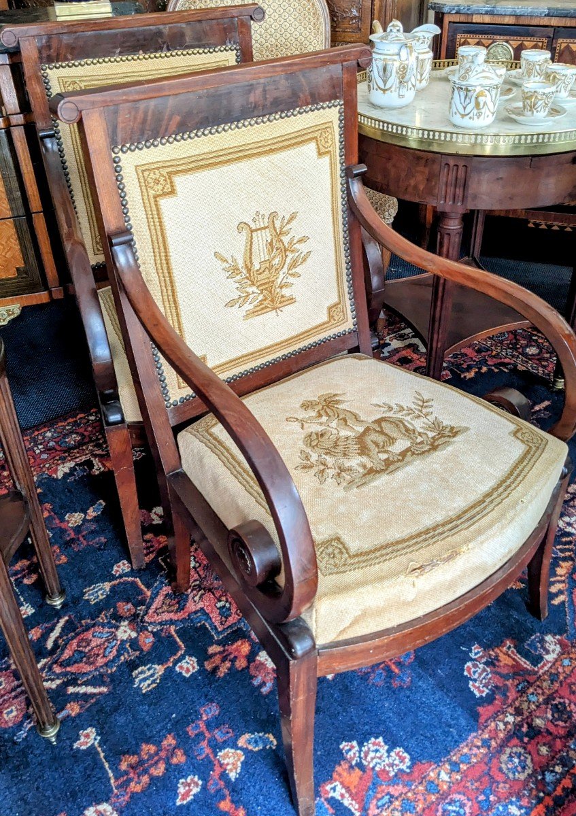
**Question:** Estimate how far the porcelain saucer at (534, 119) lies from the upholstered seat cushion at (387, 485) in the physical scene. Tell me briefly.
**Answer:** approx 0.84 m

**Question:** Estimate how far the chair backrest at (238, 212) lies from the scrolled wooden armrest at (253, 454) in the physical scene. Tell me briefly.
**Answer:** approx 0.46 m

**Question:** From end to end, how long is the porcelain saucer at (534, 119)? Tell me briefly.
**Answer:** Around 0.11 m long.

**Question:** Of the scrolled wooden armrest at (253, 454) and the chair backrest at (238, 212), which has the smaller depth? Tell me briefly.
**Answer:** The scrolled wooden armrest is nearer.

**Question:** Not the length, the width: how wide is the upholstered seat cushion at (387, 485)? Tell me briefly.
**Answer:** Approximately 0.53 m.

**Question:** Tell me: the porcelain saucer at (534, 119) or the upholstered seat cushion at (387, 485), which is nearer the camera? Tell me briefly.
**Answer:** The upholstered seat cushion, I think.

